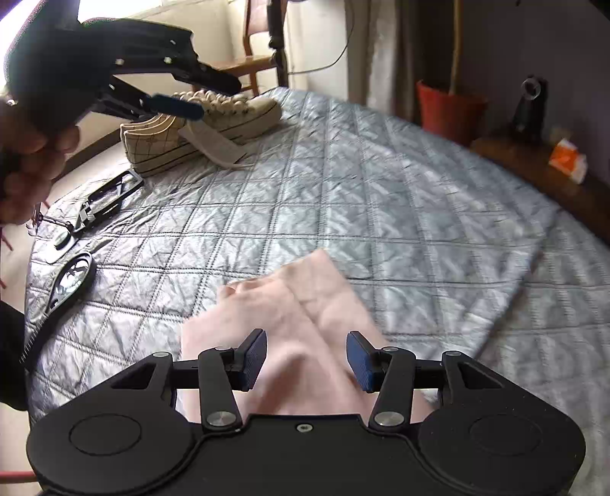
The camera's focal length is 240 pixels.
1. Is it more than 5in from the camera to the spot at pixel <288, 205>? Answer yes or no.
Yes.
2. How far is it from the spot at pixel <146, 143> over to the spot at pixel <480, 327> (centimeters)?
Roughly 45.7cm.
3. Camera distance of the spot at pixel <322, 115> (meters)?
Roughly 0.399m.
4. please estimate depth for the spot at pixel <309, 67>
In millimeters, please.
Roughly 784mm.
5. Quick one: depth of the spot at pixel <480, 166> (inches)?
Roughly 10.8in.
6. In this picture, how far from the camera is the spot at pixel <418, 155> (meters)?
Roughly 0.291m.
